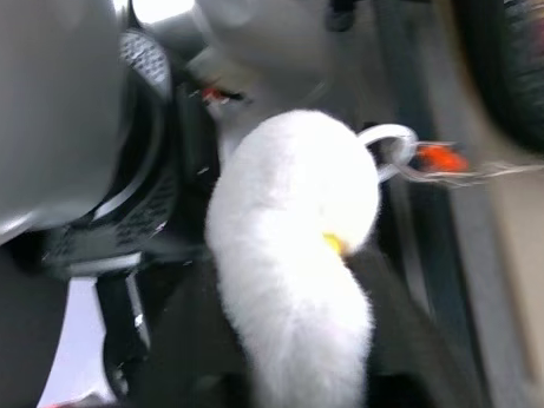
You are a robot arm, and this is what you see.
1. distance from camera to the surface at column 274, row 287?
From the lens, the surface at column 274, row 287 is about 6.2cm away.
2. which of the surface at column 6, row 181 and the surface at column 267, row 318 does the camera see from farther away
Between the surface at column 6, row 181 and the surface at column 267, row 318, the object deeper in the scene is the surface at column 6, row 181.
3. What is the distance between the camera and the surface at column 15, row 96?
The distance between the lens and the surface at column 15, row 96 is 10.0cm.
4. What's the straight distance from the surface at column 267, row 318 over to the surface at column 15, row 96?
As the crow flies, the surface at column 267, row 318 to the surface at column 15, row 96 is 7.9cm.
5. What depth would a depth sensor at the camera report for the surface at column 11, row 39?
The camera is separated from the surface at column 11, row 39 by 9.5cm.
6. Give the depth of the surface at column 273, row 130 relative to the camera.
In this image, the depth of the surface at column 273, row 130 is roughly 7.8cm.
